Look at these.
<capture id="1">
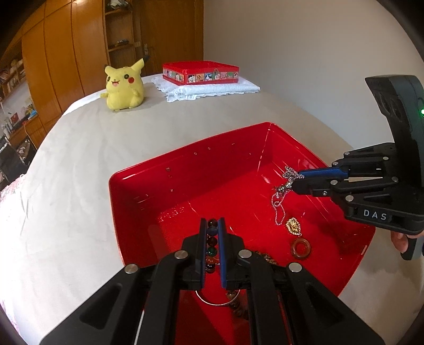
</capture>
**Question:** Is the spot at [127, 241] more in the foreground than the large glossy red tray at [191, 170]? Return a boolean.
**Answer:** true

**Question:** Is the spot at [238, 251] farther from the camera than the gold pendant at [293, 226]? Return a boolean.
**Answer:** false

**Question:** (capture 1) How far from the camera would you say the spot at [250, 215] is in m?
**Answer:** 0.210

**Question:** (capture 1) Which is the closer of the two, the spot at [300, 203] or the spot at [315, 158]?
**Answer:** spot at [315, 158]

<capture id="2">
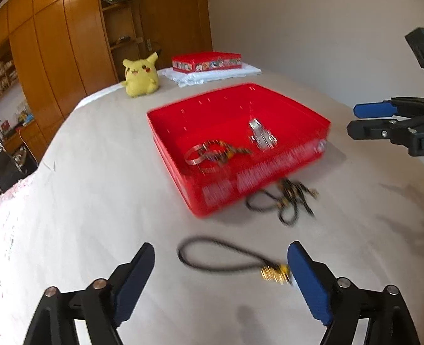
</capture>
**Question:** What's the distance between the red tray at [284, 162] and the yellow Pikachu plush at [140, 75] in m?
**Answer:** 0.583

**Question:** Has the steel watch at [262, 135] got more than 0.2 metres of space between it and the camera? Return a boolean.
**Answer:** true

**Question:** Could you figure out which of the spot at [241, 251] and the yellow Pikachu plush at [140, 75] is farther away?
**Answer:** yellow Pikachu plush at [140, 75]

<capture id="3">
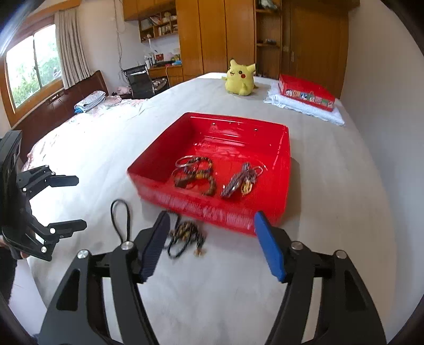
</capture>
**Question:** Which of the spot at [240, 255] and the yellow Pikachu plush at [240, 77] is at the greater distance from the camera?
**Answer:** yellow Pikachu plush at [240, 77]

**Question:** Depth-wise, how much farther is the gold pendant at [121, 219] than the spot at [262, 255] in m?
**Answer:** 0.048

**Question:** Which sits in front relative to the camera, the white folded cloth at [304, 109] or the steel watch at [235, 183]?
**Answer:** steel watch

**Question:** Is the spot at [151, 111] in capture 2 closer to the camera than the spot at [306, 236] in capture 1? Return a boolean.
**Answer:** false

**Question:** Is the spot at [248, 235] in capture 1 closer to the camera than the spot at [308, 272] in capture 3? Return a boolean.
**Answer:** false

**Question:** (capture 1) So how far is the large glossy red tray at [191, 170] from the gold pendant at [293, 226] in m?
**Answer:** 0.162

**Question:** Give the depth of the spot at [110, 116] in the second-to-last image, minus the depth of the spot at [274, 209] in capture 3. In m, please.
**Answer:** 0.296

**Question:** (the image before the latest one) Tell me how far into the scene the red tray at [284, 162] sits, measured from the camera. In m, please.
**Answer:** 0.247

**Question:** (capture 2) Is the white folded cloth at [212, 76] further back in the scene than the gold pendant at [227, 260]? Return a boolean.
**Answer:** true

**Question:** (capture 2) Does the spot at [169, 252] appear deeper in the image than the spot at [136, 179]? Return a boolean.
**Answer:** false

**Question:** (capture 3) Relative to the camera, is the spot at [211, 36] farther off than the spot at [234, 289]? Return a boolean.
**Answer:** true

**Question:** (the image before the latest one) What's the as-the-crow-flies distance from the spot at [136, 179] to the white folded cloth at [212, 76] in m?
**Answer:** 0.542

